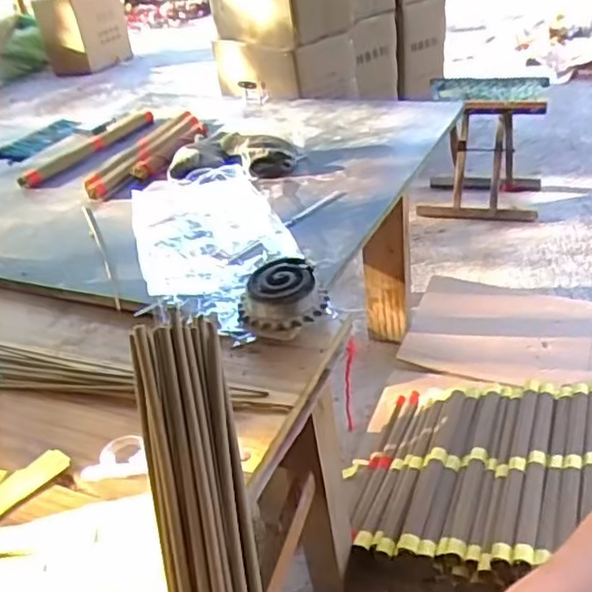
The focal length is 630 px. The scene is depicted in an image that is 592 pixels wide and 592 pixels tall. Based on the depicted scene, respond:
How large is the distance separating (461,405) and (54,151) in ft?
2.83

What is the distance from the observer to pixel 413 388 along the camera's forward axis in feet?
3.69

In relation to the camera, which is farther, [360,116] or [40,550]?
[360,116]

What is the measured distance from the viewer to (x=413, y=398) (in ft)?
3.54

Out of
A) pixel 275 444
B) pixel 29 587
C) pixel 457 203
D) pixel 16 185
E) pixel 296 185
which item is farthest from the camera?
pixel 457 203

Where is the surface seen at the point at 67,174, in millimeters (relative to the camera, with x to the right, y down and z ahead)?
(-383, -203, 1057)

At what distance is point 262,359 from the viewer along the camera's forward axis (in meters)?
0.60

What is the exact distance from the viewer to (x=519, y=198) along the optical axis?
164.8cm

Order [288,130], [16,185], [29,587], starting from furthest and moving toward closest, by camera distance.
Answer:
[288,130] → [16,185] → [29,587]

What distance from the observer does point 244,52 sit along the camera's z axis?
204.7 cm

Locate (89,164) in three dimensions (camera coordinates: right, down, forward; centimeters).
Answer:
(-35.6, -22.7, 108.9)

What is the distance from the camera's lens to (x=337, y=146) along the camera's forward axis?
100.2 cm

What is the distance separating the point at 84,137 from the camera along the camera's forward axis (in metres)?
1.20

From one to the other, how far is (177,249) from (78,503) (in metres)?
0.33

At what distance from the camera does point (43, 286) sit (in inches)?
29.38

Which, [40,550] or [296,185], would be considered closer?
[40,550]

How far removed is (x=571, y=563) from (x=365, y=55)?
1992 millimetres

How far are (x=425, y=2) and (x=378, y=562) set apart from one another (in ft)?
6.42

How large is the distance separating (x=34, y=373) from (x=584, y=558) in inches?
20.66

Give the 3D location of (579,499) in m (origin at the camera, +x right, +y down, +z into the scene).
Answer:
(0.339, 0.243, 0.754)

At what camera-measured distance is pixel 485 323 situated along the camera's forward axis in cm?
123.5

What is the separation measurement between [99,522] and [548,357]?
0.92 meters

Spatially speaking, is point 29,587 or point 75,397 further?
point 75,397
